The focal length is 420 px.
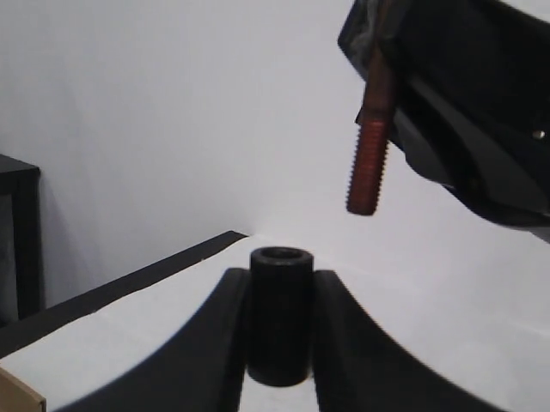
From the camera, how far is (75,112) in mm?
1162

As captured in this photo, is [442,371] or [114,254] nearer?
[442,371]

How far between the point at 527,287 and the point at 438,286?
5.19 inches

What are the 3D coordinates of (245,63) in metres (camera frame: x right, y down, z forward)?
(-0.060, -0.247, 0.842)

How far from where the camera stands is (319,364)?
0.102m

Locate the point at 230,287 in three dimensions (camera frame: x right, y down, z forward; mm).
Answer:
(-11, 24, 102)

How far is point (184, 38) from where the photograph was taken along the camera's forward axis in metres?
0.908

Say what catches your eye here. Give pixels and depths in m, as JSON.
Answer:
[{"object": "black cylindrical sleeve", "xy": [279, 335], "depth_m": 0.109}, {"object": "copper-coloured hex bolt", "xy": [364, 167], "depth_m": 0.117}]

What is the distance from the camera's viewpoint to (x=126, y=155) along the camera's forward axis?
1089 mm

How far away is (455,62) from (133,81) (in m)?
1.012

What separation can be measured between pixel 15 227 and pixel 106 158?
1.469 ft

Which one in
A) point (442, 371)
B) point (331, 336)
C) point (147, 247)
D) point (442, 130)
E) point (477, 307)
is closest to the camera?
point (331, 336)

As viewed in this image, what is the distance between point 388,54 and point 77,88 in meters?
1.188

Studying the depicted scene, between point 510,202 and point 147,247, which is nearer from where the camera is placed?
point 510,202

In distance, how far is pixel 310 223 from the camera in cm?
84.7

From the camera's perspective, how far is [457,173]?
0.484 feet

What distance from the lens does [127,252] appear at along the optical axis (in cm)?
117.0

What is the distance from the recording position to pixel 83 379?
0.479 metres
